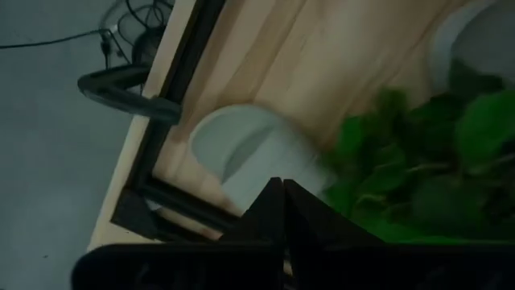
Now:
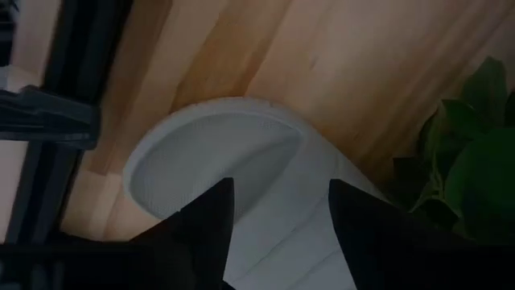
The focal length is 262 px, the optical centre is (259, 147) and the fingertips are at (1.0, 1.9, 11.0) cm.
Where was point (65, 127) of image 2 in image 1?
[166, 113]
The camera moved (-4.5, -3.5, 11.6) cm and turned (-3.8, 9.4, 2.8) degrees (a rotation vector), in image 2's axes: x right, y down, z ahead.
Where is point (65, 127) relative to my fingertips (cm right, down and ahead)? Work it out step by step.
Same point in image 1: (166, 113)
Lens distortion: small
Without the rotation = (166, 113) rotated by (3.8, -9.4, -2.8) degrees = (111, 98)
Parallax in x = 111 - 65 = 46 px
Pixels from centre = 111 - 259 = -148 px
Depth = (focal length * move right - pixels from centre * move ahead) / parallax = (262 * (-4.5) - (-148) * 11.6) / 46 = (-1179 - (-1716.8)) / 46 = 537.8 / 46 = 11.7 cm
Right of the camera = (x - centre x) * depth / focal length = (65 - 259) * 11.7 / 262 = -8.7 cm
Down from the camera = (y - centre y) * depth / focal length = (127 - 147) * 11.7 / 262 = -0.9 cm
From the fingertips = (right, down, depth) - fingertips = (-8.7, -0.9, 11.7) - (1.0, 1.9, 11.0) = (-9.7, -2.8, 0.7) cm
Between the fingers? no
